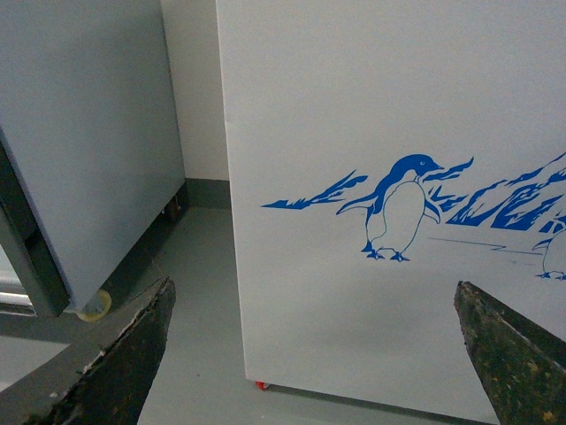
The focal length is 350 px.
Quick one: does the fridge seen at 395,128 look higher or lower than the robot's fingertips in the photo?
In the photo, the fridge seen at 395,128 appears higher than the robot's fingertips.
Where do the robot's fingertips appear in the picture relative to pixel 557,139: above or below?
The robot's fingertips appear below pixel 557,139 in the picture.
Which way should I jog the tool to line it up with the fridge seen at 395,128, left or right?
right
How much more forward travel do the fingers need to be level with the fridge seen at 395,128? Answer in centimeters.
Close to 24.6 cm.
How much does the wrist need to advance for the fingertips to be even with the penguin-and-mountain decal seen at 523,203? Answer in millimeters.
Something like 226 mm.
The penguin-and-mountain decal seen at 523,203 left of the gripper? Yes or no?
No
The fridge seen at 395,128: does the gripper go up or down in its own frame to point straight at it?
In the end effector's frame, the vertical direction toward the fridge seen at 395,128 is down.
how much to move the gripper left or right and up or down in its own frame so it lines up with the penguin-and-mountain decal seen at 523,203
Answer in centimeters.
Move the gripper 22.8 cm to the right and 9.0 cm down.
